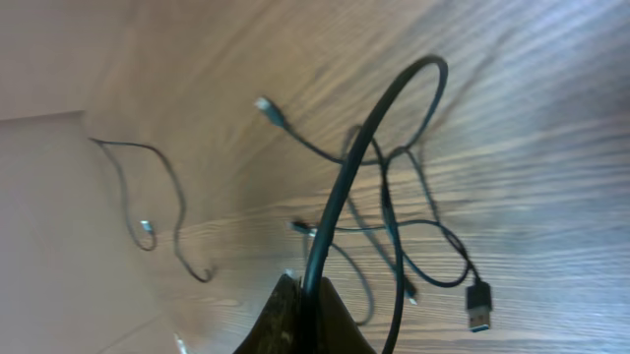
Could you estimate how far the plug at x=477, y=291 is from the camera? No need to be exact.
285 millimetres
What's the actual width across the plug at x=477, y=291? No need to be exact.
21 millimetres
